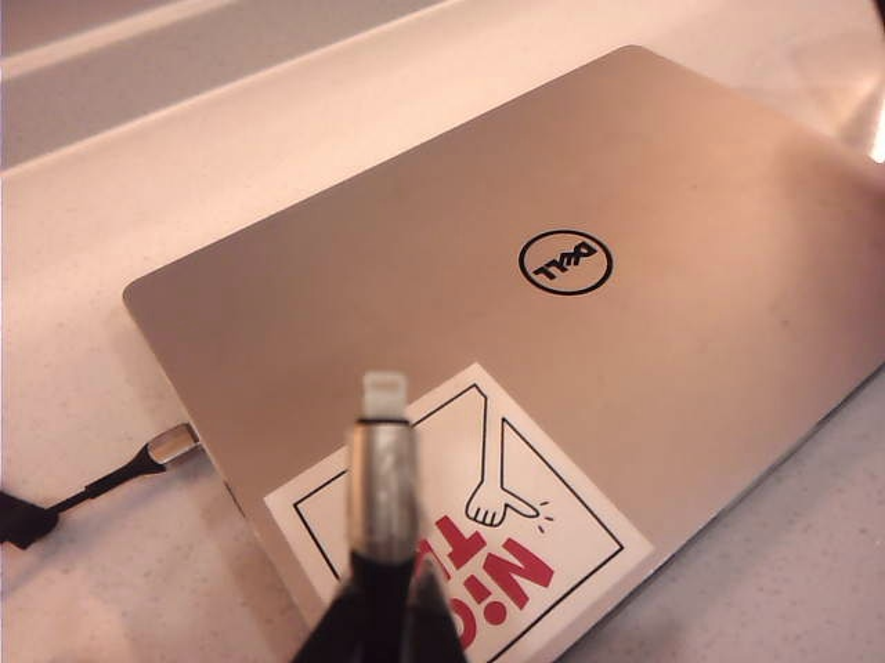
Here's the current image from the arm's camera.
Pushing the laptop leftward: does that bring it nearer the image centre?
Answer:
yes
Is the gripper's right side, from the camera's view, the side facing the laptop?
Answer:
yes
